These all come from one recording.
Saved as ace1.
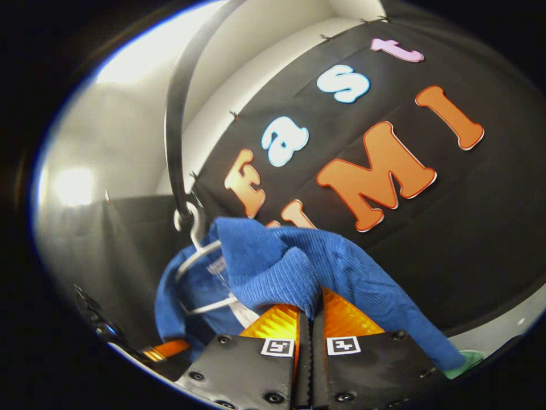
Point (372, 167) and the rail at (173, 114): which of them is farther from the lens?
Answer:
Point (372, 167)
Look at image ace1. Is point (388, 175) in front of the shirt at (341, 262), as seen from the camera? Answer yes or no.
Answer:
No
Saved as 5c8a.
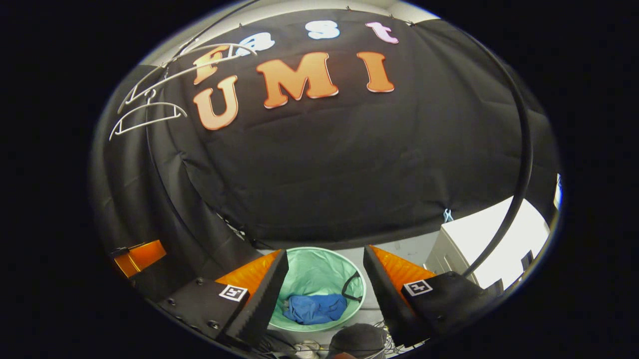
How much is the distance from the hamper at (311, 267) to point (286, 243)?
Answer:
65.0 cm
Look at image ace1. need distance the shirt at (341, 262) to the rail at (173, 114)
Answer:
22.2 cm
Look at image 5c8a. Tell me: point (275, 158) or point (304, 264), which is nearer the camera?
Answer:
Point (304, 264)
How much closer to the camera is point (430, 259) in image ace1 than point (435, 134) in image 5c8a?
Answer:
28.9 cm
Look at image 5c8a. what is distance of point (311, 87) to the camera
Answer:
64.4 cm
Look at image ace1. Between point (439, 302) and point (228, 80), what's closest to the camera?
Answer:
Point (439, 302)
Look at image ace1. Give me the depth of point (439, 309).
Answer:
42.4 cm
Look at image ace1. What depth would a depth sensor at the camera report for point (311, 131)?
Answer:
69.3 cm
